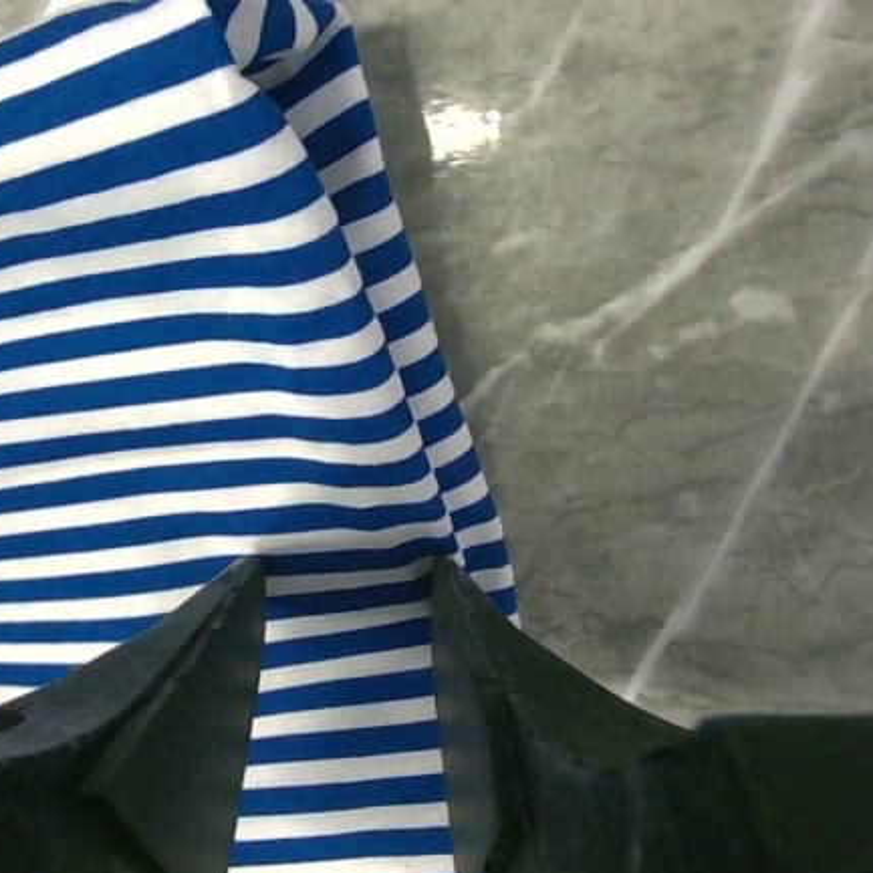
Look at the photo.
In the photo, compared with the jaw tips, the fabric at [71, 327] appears higher.
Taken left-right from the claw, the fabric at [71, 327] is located 1.9 inches left.
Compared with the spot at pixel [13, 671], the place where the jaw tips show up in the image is higher.
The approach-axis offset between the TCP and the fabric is 1.2 inches.
